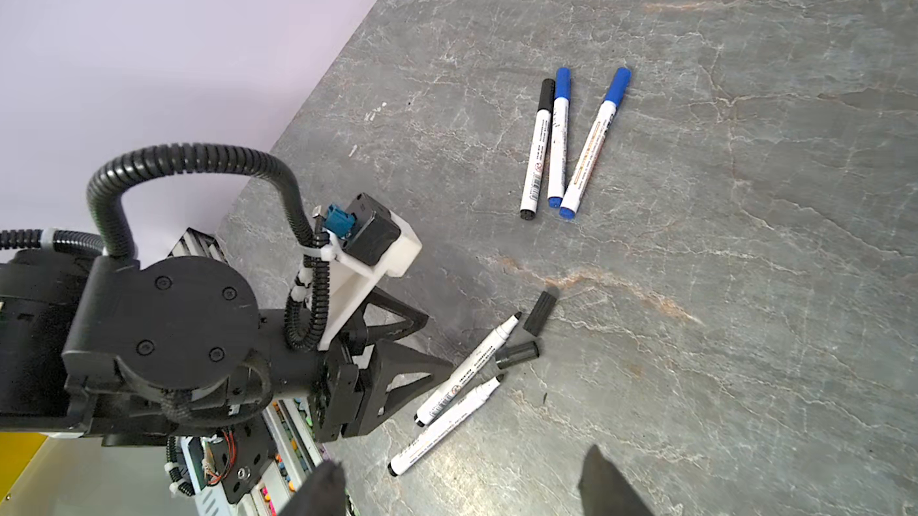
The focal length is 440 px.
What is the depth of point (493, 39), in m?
0.51
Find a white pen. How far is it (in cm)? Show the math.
Position in the image: (497, 337)
Endpoints: (417, 423), (520, 311)
Size in pixels = √((520 − 417)² + (423 − 311)²) = 152 px
Physical size ≈ 12.5 cm
Depth = focal length × physical size ÷ size in pixels = 440 × 12.5 ÷ 152 = 36.2 cm
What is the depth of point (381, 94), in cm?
57.8
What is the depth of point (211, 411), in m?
0.26
